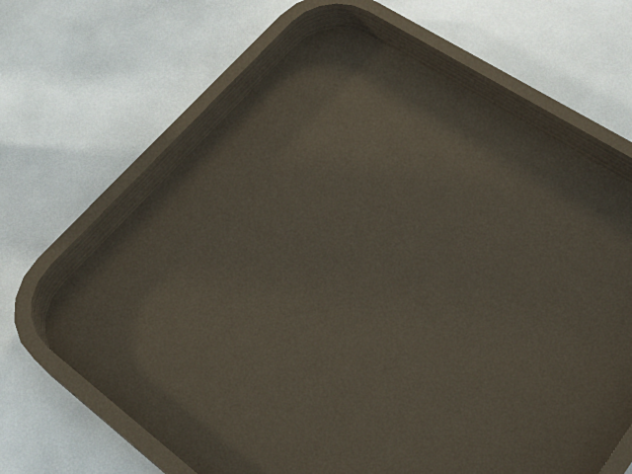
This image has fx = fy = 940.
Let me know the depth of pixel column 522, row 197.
42.0 centimeters

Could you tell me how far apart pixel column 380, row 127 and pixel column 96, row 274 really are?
14.8 centimeters

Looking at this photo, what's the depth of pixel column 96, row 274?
42.0 centimeters

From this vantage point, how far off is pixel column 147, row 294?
41.3 centimeters

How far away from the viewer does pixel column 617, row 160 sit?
41.2 centimeters

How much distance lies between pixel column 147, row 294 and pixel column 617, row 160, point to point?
21.5 centimeters

